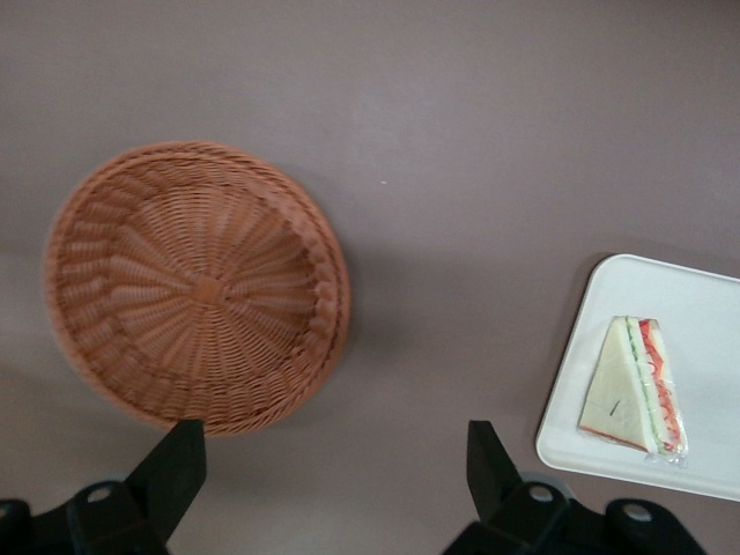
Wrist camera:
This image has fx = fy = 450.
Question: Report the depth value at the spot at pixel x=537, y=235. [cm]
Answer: 47.6 centimetres

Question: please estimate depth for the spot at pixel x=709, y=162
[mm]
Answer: 464 millimetres

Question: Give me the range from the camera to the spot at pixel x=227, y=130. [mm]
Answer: 444 millimetres

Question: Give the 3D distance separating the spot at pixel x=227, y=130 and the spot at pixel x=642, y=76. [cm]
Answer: 41.7 centimetres

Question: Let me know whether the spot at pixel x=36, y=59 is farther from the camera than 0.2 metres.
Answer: yes

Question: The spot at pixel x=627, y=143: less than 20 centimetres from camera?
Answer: no

